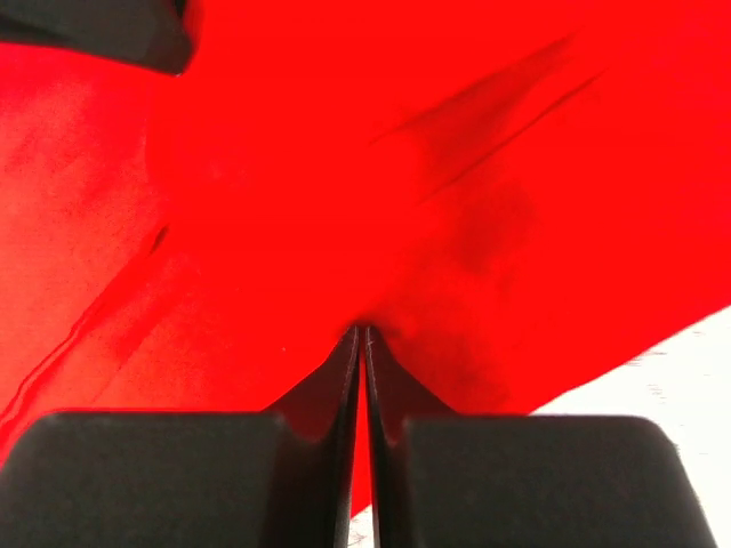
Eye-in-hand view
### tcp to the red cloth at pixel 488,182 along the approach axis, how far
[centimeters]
1.9

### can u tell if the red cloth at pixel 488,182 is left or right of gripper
right

